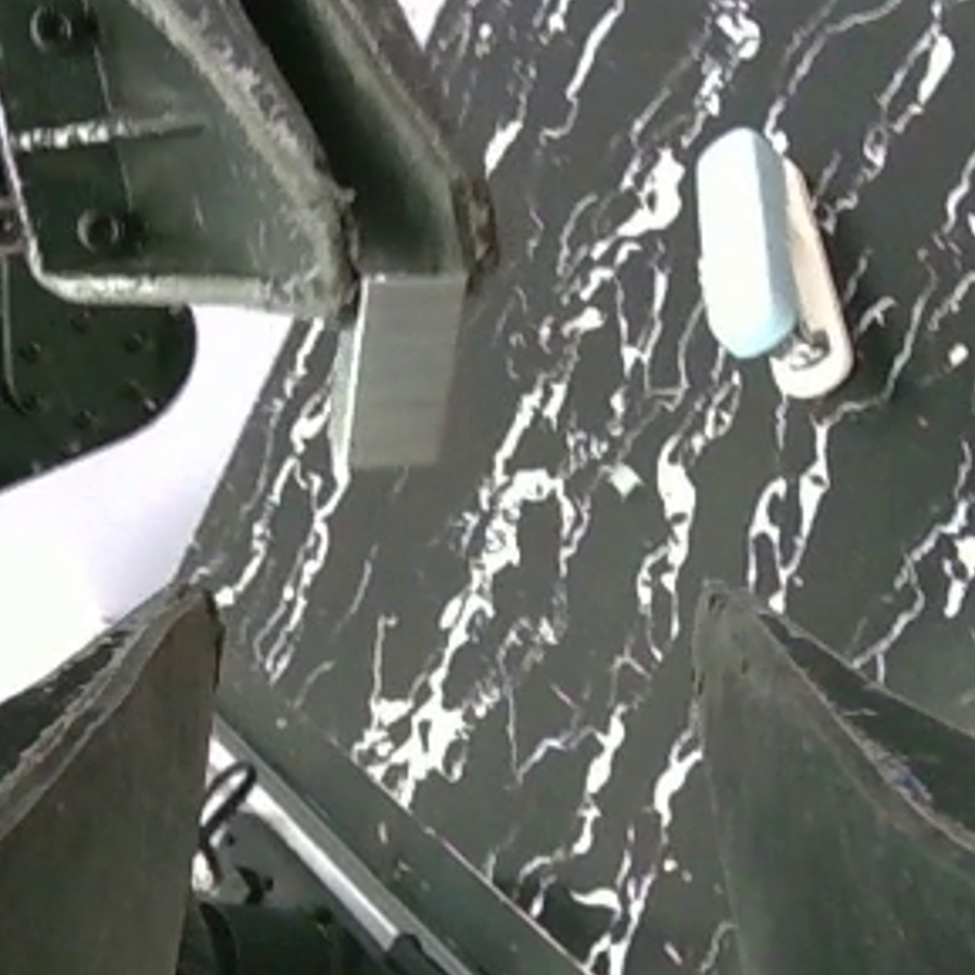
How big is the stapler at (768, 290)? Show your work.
Physical span ≈ 10.7 cm
Edge pixels: (723, 131), (797, 394)
Span in pixels = sqrt((797 - 723)^2 + (394 - 131)^2) = 273 px
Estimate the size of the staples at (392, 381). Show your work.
Physical span ≈ 2.4 cm
Edge pixels: (381, 472), (406, 274)
Span in pixels = sqrt((406 - 381)^2 + (472 - 274)^2) = 200 px
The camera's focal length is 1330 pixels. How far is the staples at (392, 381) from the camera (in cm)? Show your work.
Distance = focal length * physical span / span in pixels = 1330 * 2.4 / 200 = 16.0 cm
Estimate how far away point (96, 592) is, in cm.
80.8
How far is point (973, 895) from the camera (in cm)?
6.8
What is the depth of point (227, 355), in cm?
78.5
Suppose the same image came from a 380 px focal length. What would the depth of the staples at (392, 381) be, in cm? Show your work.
Distance = focal length * physical span / span in pixels = 380 * 2.4 / 200 = 4.6 cm
